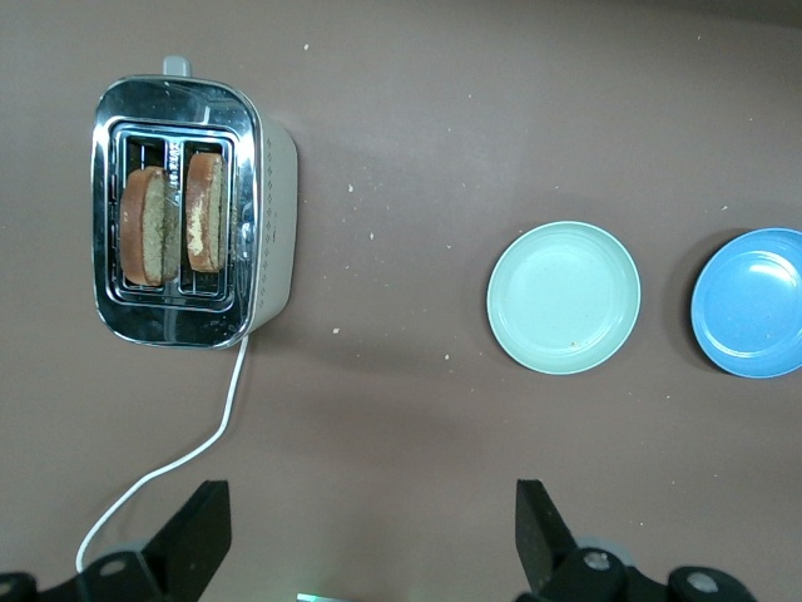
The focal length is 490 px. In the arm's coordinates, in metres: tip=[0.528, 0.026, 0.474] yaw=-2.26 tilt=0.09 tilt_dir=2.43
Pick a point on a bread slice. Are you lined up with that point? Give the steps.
Bread slice: at (207, 188)
Going straight down, the gripper lands at: (398, 290)
Offset right in the picture ≈ -0.152 m
Offset up in the picture ≈ 0.118 m
Picture right, in the arm's axes = (cos(yaw), sin(yaw)) = (cos(-2.26), sin(-2.26)) = (-0.636, -0.772)
Picture up, in the arm's axes = (-sin(yaw), cos(yaw)) = (0.772, -0.636)
Move = offset right × picture right + offset up × picture up = -0.152 × (-0.636, -0.772) + 0.118 × (0.772, -0.636) = (0.188, 0.042) m
New position = tip + move = (0.528, 0.026) + (0.188, 0.042) = (0.716, 0.068) m
Length of the move = √(0.188² + 0.042²) = 0.193 m
Lined up (within 0.02 m)? 0.193 ≥ 0.02, so no
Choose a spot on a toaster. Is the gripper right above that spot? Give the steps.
Toaster: at (154, 119)
Going straight down, the gripper lands at: (398, 290)
Offset right in the picture ≈ -0.210 m
Offset up in the picture ≈ 0.182 m
Picture right, in the arm's axes = (cos(yaw), sin(yaw)) = (cos(-2.26), sin(-2.26)) = (-0.636, -0.772)
Picture up, in the arm's axes = (-sin(yaw), cos(yaw)) = (0.772, -0.636)
Move = offset right × picture right + offset up × picture up = -0.210 × (-0.636, -0.772) + 0.182 × (0.772, -0.636) = (0.274, 0.046) m
New position = tip + move = (0.528, 0.026) + (0.274, 0.046) = (0.802, 0.072) m
Length of the move = √(0.274² + 0.046²) = 0.278 m
Lined up (within 0.02 m)? 0.278 ≥ 0.02, so no
